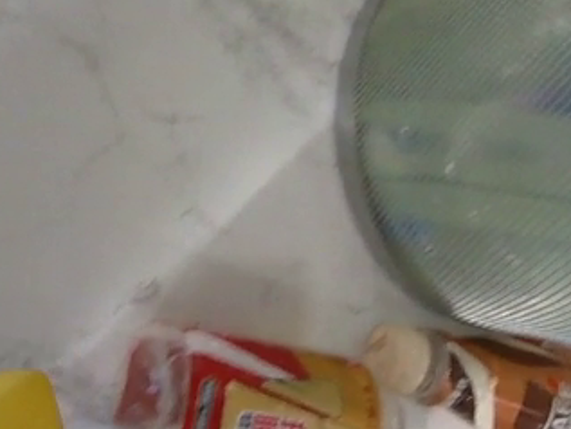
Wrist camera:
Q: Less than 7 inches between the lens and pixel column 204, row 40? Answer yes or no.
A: No.
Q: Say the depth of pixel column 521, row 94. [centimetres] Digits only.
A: 24.1
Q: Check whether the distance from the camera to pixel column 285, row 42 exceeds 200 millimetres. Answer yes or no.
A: Yes.
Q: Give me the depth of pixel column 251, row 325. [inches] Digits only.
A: 12.4
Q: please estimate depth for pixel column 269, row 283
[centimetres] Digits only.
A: 32.1
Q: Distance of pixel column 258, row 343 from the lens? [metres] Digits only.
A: 0.267
